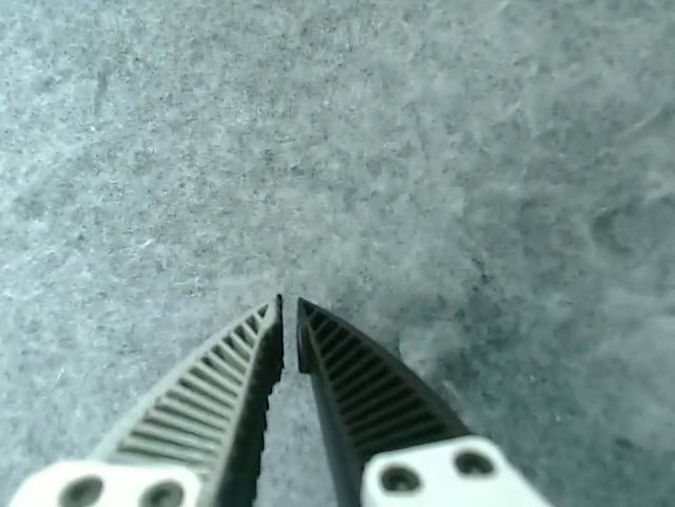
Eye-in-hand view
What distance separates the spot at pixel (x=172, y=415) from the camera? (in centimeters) 9.0
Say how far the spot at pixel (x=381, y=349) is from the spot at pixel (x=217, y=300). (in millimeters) 59
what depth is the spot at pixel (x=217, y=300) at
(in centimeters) 14.4
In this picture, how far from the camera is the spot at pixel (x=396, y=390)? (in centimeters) 9.5
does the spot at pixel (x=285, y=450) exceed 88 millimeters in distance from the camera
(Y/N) Y
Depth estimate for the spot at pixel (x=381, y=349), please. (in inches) 4.3
